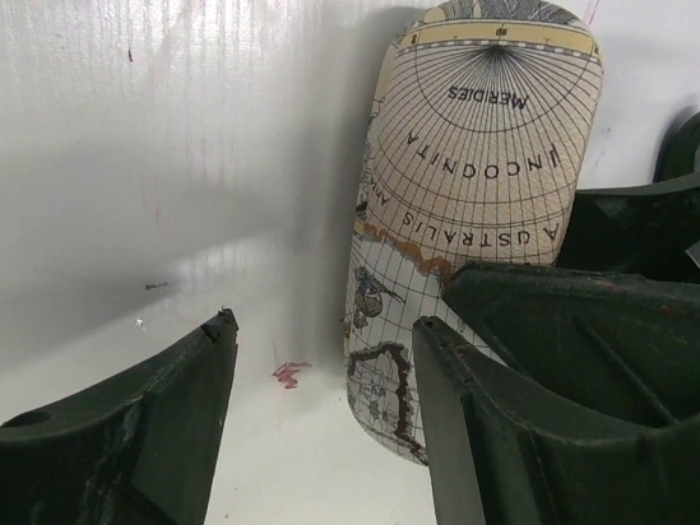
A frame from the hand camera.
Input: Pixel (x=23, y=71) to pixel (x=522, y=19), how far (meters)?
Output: 0.126 m
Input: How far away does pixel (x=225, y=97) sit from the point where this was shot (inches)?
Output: 5.7 in
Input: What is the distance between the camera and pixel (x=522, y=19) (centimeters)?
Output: 13.4 cm
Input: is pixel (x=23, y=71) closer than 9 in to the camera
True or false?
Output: True
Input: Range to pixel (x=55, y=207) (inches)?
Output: 5.1 in
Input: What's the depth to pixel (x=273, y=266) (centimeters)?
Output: 17.9 cm
